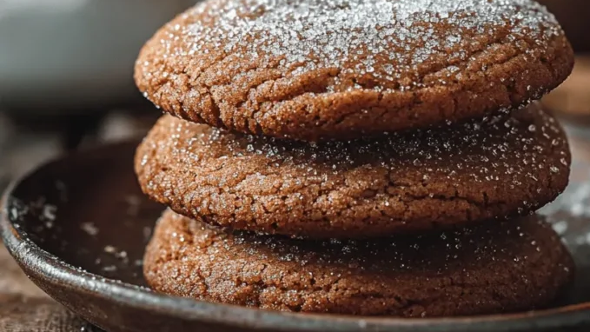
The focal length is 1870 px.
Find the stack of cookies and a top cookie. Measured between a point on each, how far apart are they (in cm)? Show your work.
Stack of cookies: at (358, 148), depth: about 34.2 cm
Top cookie: at (354, 52), depth: about 33.5 cm
Gap across the image: about 1.8 cm
Depth gap = 34.2 - 33.5 = 0.7 cm
Straight-line distance = sqrt(gap across the image^2 + depth gap^2) = sqrt(1.8^2 + 0.7^2) = 1.9 cm
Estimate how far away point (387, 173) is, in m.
0.335
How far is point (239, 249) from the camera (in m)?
0.349
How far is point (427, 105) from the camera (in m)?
0.327
